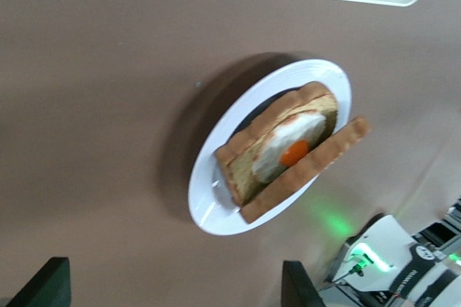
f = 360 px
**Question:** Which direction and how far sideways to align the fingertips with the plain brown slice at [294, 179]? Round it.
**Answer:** My estimate is 9 centimeters right.

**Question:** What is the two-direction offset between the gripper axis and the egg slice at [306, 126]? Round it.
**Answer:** It's 11 centimeters right and 6 centimeters up in the gripper's frame.

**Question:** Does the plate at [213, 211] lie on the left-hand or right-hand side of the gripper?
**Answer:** From what I can see, right.

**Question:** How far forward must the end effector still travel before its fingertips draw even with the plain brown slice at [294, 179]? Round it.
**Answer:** Approx. 15 centimeters.

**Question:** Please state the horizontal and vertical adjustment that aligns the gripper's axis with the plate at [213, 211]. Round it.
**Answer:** To center the plate at [213, 211] on the tool axis, the gripper moves 2 centimeters right and 3 centimeters down.

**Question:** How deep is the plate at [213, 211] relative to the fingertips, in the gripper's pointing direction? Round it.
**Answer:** Roughly 22 centimeters ahead of the tips.

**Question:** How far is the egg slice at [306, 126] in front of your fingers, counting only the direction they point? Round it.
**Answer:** Looks like 19 centimeters.

